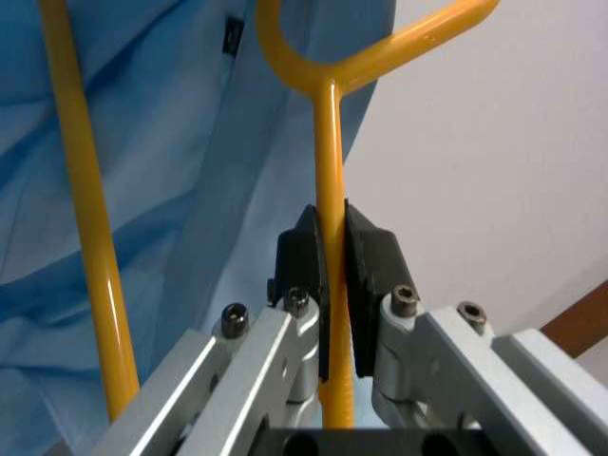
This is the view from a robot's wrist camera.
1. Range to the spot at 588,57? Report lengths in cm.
approximately 52.6 centimetres
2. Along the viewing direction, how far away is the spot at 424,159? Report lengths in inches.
approximately 21.1 inches
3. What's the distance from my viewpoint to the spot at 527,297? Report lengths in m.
approximately 0.559 metres
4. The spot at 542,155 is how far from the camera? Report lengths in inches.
approximately 21.2 inches
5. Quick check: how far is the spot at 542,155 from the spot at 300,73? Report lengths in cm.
approximately 58.9 centimetres
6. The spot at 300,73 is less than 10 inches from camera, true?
yep
